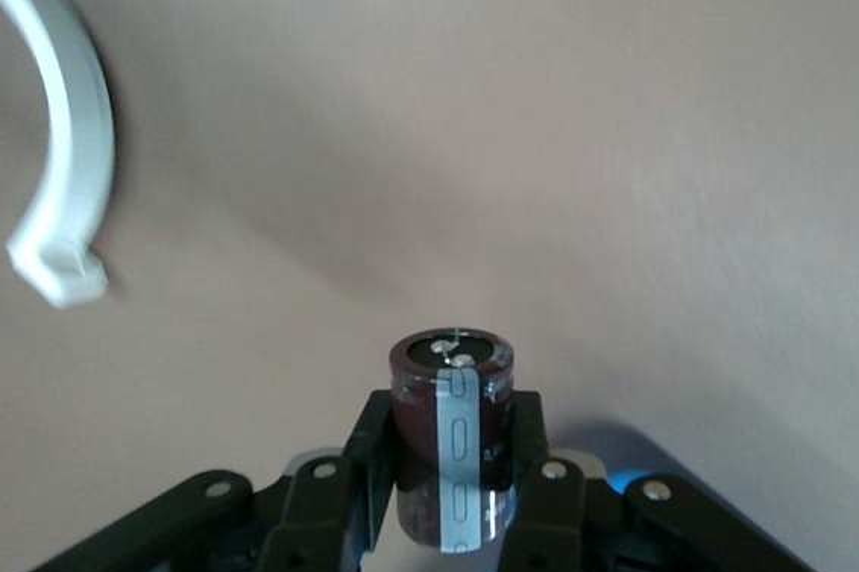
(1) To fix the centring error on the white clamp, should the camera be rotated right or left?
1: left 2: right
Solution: 1
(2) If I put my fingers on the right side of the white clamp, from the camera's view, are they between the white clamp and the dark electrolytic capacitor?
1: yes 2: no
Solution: 1
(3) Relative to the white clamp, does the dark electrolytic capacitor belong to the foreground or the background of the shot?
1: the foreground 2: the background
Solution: 1
